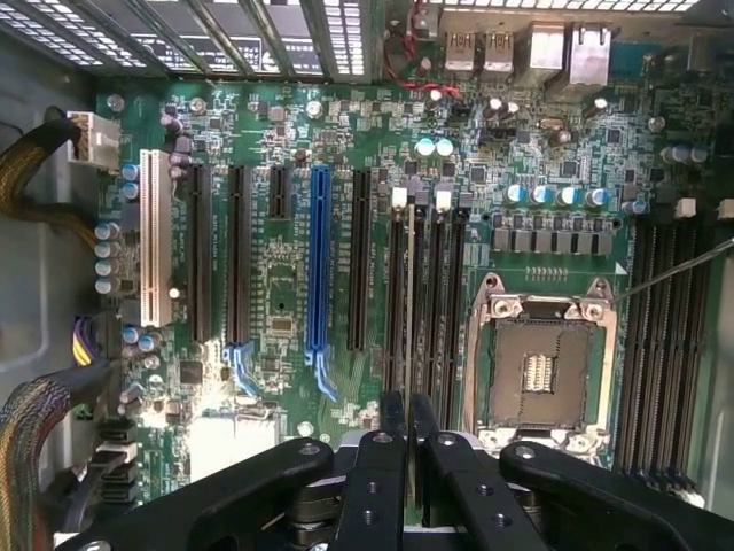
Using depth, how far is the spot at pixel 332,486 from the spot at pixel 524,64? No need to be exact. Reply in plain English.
About 19 centimeters, straight-line.
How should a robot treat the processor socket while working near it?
Keep the gripper and any tools from touching the inside of the socket, since its contacts can be easily damaged.
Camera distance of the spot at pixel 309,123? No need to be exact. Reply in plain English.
The depth is 22 centimeters.
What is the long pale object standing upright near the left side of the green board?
It is a white expansion card slot.
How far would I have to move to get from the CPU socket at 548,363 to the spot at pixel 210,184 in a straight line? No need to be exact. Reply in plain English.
19 centimeters
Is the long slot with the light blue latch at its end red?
No, that slot is blue.
